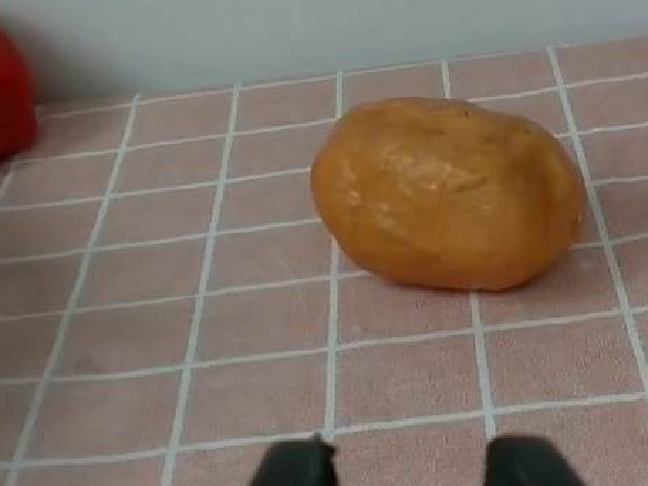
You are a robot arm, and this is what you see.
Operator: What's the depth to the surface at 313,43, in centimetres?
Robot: 53.2
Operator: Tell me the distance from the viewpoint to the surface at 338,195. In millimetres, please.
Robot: 386
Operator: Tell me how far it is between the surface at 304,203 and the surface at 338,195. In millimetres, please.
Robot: 61
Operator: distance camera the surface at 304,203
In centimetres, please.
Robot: 44.6
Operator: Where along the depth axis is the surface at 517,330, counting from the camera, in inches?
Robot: 14.6
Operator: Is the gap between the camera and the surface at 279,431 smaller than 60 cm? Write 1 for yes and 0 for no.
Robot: 1
